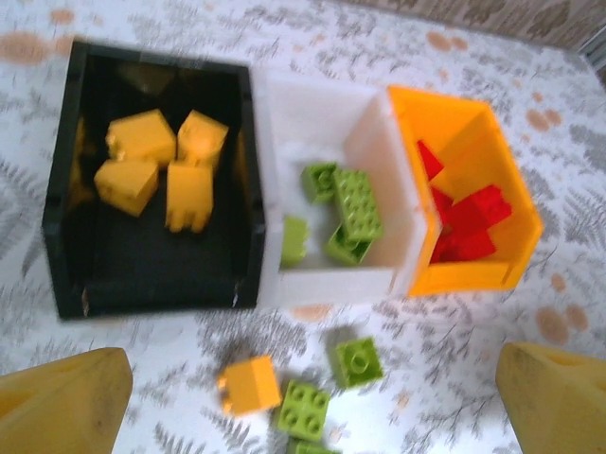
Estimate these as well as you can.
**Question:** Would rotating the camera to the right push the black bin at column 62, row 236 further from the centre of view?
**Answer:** Yes.

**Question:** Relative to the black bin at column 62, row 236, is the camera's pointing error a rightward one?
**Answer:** Yes.

